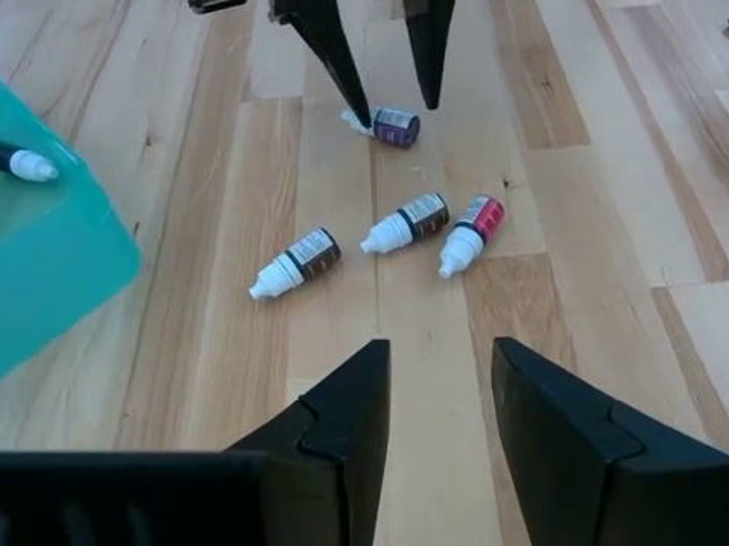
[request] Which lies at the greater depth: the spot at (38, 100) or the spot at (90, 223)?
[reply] The spot at (38, 100), I'd say.
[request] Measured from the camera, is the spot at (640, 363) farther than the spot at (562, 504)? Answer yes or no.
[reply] Yes
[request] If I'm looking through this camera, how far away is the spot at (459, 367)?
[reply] Maybe 0.222 meters.
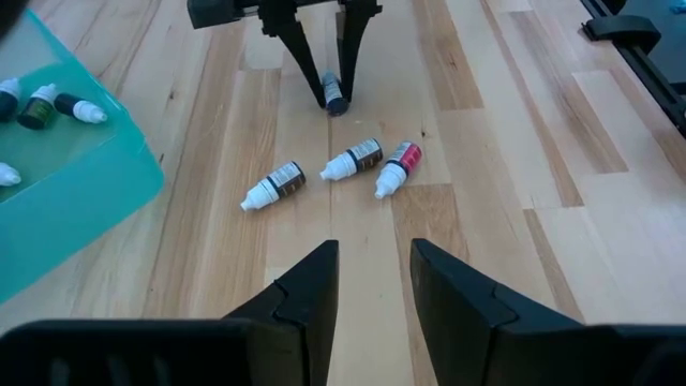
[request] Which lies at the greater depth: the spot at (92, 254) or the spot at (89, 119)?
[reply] The spot at (89, 119), I'd say.
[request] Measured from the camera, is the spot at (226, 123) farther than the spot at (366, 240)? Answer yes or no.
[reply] Yes
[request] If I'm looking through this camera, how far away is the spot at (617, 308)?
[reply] Maybe 0.203 meters.
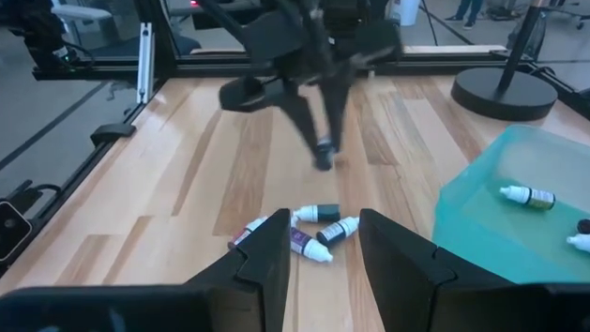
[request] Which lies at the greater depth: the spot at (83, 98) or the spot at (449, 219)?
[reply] The spot at (83, 98), I'd say.
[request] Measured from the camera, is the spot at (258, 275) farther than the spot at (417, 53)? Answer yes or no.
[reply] No
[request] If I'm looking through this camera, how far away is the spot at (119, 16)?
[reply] Maybe 1.789 meters.
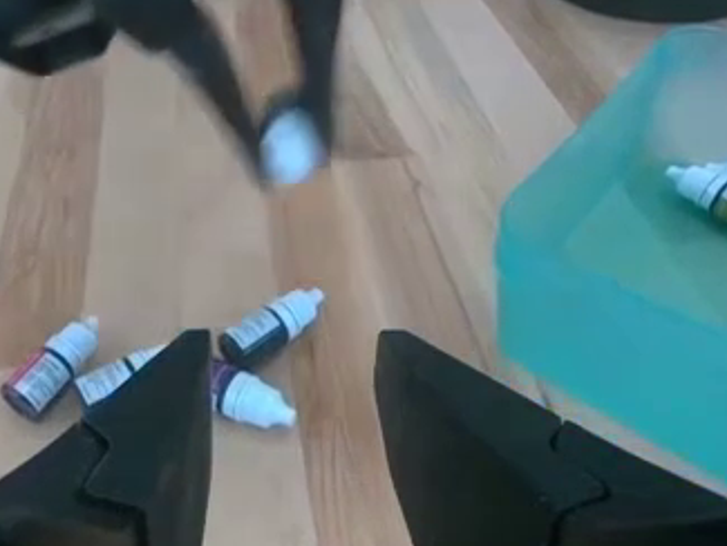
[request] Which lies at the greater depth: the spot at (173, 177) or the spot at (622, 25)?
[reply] The spot at (622, 25), I'd say.
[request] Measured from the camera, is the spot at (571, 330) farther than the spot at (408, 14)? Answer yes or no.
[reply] No
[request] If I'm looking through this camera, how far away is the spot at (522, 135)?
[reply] Maybe 0.412 meters.
